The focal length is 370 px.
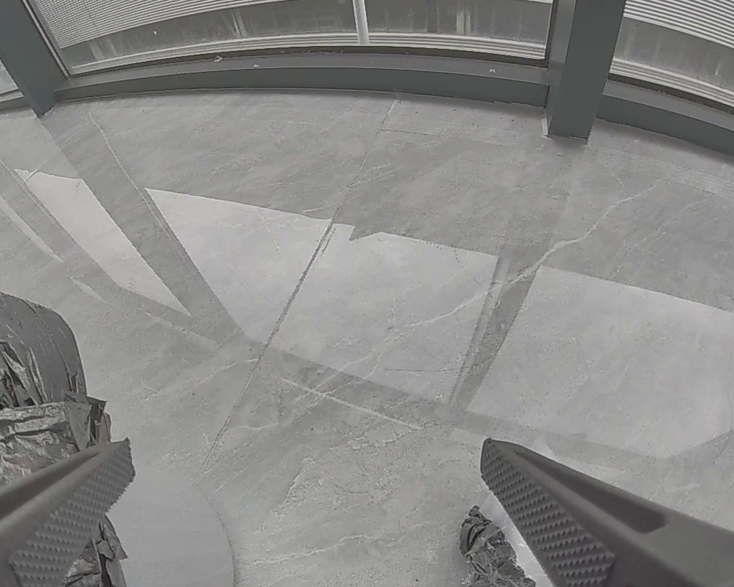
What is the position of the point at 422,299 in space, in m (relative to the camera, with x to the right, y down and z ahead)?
(0.059, 0.007, 0.398)

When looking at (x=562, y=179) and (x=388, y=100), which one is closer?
(x=562, y=179)

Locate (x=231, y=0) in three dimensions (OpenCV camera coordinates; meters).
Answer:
(-0.266, -0.624, 0.609)

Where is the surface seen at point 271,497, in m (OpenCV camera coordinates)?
(-0.078, 0.181, 0.298)

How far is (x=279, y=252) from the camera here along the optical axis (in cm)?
44.6

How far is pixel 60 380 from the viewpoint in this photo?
113 millimetres

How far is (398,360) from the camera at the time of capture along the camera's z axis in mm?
362

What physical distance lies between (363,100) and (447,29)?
0.684ft

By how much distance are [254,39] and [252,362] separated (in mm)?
722

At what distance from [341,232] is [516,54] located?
1.601ft

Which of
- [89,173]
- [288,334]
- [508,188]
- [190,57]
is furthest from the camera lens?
[190,57]

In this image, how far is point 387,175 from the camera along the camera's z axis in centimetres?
50.9

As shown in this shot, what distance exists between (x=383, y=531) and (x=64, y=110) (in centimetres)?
134.4

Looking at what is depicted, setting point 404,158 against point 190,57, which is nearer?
point 404,158

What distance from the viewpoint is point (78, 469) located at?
57mm

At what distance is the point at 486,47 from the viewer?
59.2 cm

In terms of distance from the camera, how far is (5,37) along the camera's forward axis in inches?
24.87

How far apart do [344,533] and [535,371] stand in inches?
8.78

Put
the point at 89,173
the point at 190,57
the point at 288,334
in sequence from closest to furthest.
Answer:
1. the point at 288,334
2. the point at 89,173
3. the point at 190,57

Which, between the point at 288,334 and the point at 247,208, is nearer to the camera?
the point at 288,334

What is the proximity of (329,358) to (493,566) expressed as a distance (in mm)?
229

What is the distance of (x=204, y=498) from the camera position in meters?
0.296

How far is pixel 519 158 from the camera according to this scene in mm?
510
